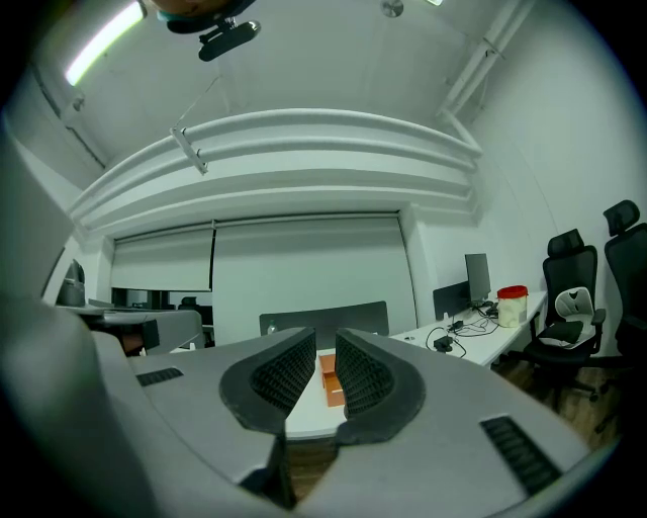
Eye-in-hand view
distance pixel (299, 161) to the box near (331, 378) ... 144.6 centimetres.
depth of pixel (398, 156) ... 102.0 centimetres.
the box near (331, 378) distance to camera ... 51.4 centimetres.
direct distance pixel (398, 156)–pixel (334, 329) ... 135.5 centimetres.
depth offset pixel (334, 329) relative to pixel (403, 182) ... -41.8 centimetres.
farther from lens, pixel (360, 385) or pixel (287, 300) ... Pixel (287, 300).
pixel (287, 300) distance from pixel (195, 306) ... 87.9 centimetres.
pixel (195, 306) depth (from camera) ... 111.8 centimetres.
